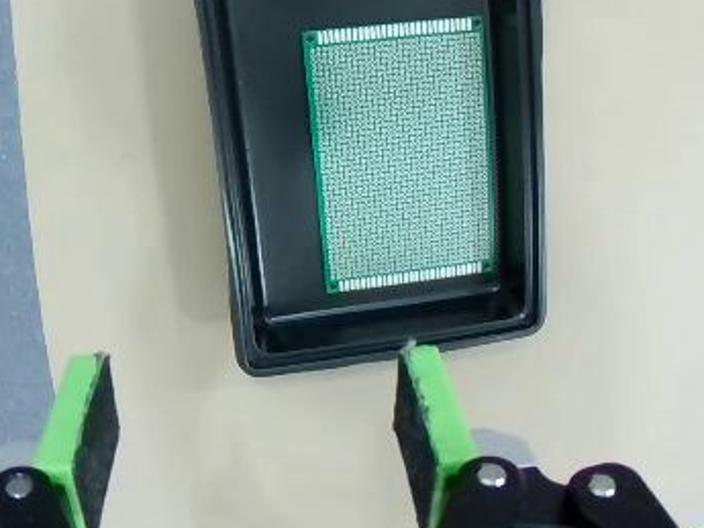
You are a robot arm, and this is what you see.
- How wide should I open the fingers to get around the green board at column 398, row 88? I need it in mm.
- roughly 80 mm
